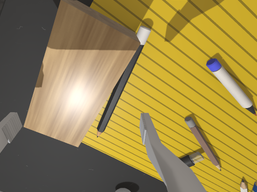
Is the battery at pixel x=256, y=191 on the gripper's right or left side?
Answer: Right for the battery at pixel x=256, y=191.
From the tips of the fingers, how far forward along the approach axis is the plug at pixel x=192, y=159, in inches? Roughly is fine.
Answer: Approximately 2 inches.
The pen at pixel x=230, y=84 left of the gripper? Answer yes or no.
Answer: no
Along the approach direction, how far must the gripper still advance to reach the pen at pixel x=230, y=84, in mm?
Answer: Roughly 58 millimetres.
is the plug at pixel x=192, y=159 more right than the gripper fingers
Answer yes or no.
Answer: yes
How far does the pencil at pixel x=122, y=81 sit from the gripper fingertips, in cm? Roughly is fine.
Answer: Approximately 7 centimetres.
